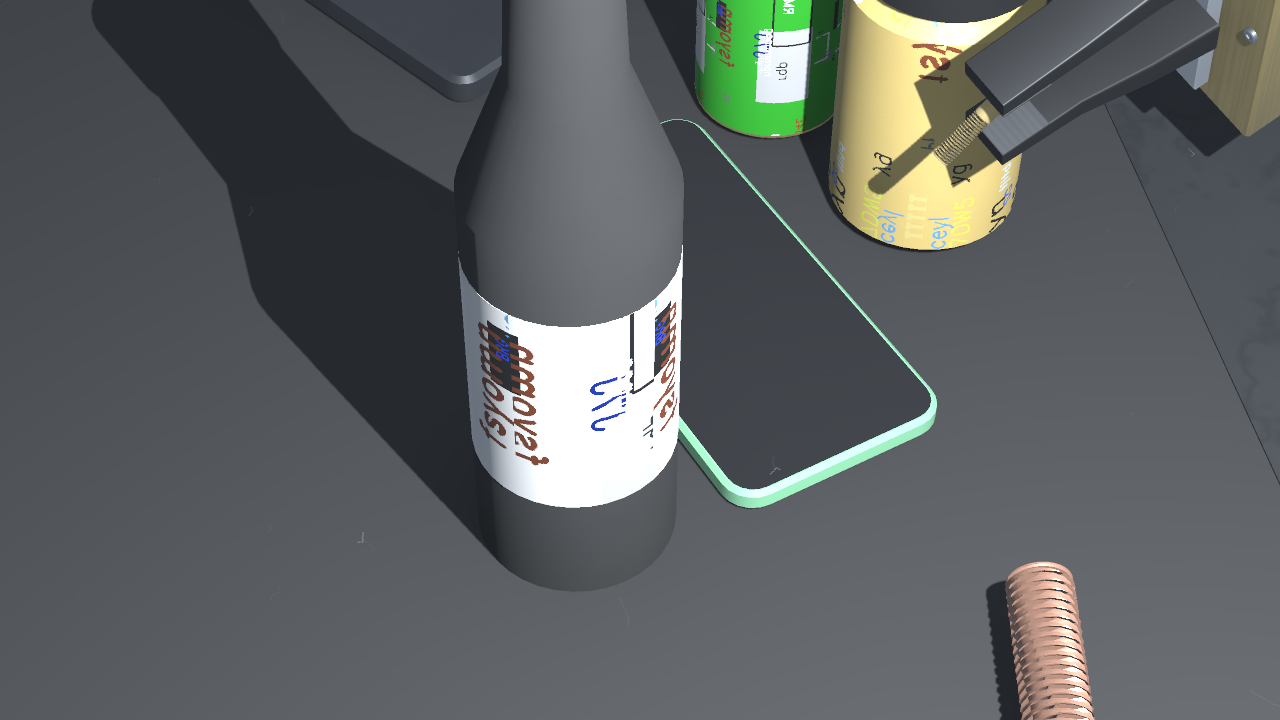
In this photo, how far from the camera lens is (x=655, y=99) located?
0.851 metres

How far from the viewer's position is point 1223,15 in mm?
726

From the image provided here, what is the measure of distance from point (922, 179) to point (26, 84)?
32.4cm

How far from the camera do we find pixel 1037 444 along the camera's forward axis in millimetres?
745

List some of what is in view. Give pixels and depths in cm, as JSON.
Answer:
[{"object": "phone", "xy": [775, 346], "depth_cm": 76.1}]

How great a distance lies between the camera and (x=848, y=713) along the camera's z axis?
0.678 metres

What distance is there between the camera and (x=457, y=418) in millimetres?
751

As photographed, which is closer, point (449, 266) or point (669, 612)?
point (669, 612)

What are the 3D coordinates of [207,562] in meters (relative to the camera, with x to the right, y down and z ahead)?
(-0.129, 0.060, 0.713)

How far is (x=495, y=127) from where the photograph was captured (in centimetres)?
59.6

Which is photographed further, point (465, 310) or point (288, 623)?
point (288, 623)

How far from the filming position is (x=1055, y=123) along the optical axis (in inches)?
27.97

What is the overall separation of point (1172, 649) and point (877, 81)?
7.75 inches

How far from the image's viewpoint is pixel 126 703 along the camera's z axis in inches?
26.76

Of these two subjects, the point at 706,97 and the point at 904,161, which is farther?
the point at 706,97

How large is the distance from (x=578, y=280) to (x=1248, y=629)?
23.5 centimetres

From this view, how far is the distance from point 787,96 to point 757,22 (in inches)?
1.34

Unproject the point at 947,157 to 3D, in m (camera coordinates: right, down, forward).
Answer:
(0.090, -0.059, 0.703)
